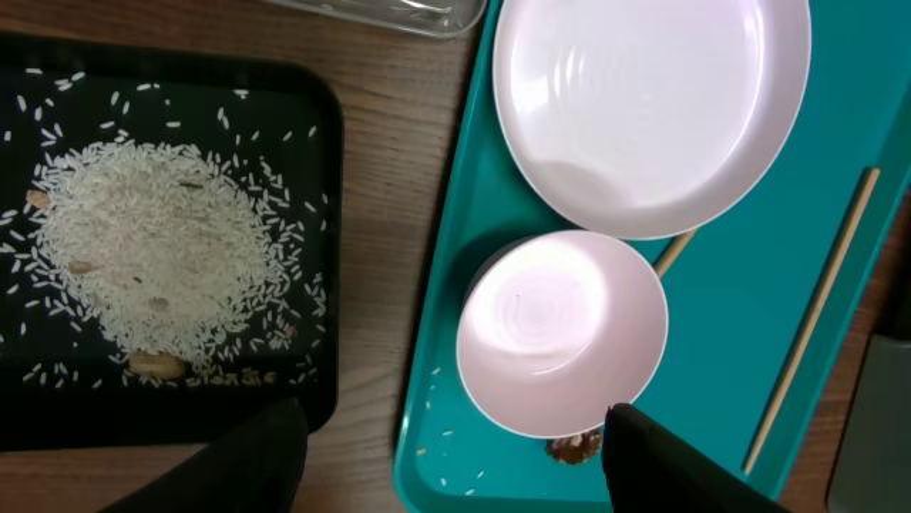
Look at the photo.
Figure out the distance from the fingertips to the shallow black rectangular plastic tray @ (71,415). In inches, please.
10.3 inches from the fingertips.

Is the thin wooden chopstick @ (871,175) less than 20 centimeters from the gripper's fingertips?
No.

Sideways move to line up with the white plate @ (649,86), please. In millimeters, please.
Maybe 112 millimeters to the right.

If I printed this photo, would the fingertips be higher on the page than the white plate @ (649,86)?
No.

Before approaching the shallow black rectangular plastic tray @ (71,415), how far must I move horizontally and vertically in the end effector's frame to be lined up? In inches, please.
It's 8.2 inches to the left and 4.4 inches down.

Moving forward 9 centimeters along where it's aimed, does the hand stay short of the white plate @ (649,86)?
Yes.

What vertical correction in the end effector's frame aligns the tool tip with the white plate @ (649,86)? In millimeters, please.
The gripper's vertical error to the white plate @ (649,86), expressed in its own frame, is 44 millimeters up.

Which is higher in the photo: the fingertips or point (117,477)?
In the photo, the fingertips appear higher than point (117,477).

